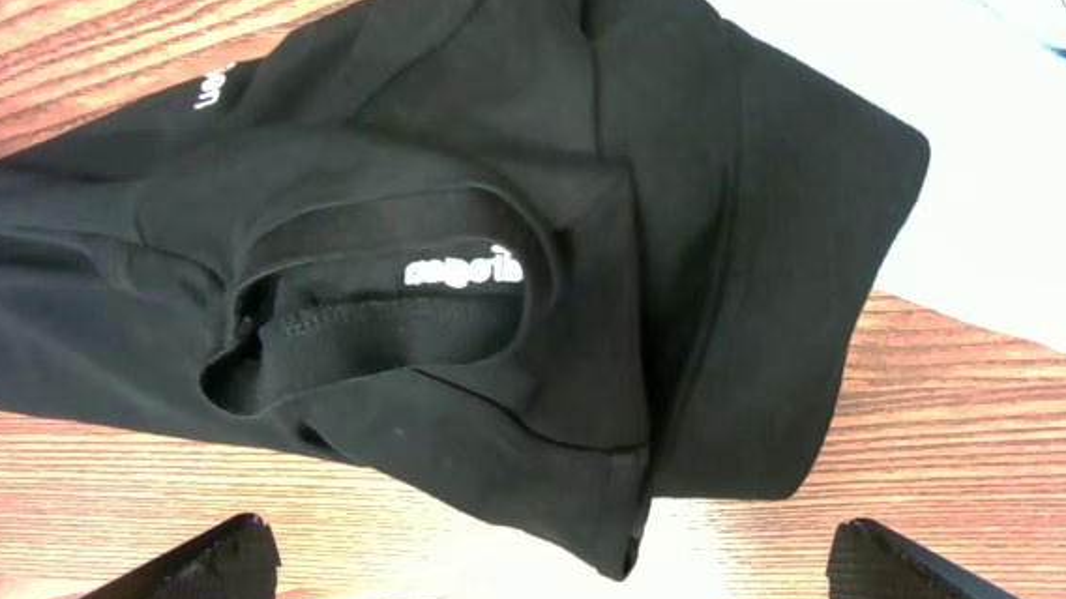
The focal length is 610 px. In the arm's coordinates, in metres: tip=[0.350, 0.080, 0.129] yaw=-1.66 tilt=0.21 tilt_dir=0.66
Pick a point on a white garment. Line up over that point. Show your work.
White garment: at (1025, 248)
Spot straight below the gripper: (603, 331)
Offset right in the picture ≈ 0.134 m
Offset up in the picture ≈ 0.033 m
Picture right, in the arm's axes = (cos(yaw), sin(yaw)) = (cos(-1.66), sin(-1.66)) = (-0.089, -0.996)
Picture up, in the arm's axes = (-sin(yaw), cos(yaw)) = (0.996, -0.089)
Move = offset right × picture right + offset up × picture up = 0.134 × (-0.089, -0.996) + 0.033 × (0.996, -0.089) = (0.021, -0.136) m
New position = tip + move = (0.350, 0.080) + (0.021, -0.136) = (0.371, -0.056) m
Length of the move = √(0.021² + (-0.136)²) = 0.138 m
Already lined up (within 0.02 m)? 0.138 ≥ 0.02, so no
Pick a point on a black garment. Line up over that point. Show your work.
Black garment: at (216, 248)
Spot straight below the gripper: (603, 331)
Offset right in the picture ≈ -0.146 m
Offset up in the picture ≈ 0.026 m
Picture right, in the arm's axes = (cos(yaw), sin(yaw)) = (cos(-1.66), sin(-1.66)) = (-0.089, -0.996)
Picture up, in the arm's axes = (-sin(yaw), cos(yaw)) = (0.996, -0.089)
Move = offset right × picture right + offset up × picture up = -0.146 × (-0.089, -0.996) + 0.026 × (0.996, -0.089) = (0.039, 0.143) m
New position = tip + move = (0.350, 0.080) + (0.039, 0.143) = (0.389, 0.223) m
Length of the move = √(0.039² + 0.143²) = 0.148 m
Already lined up (within 0.02 m)? 0.148 ≥ 0.02, so no
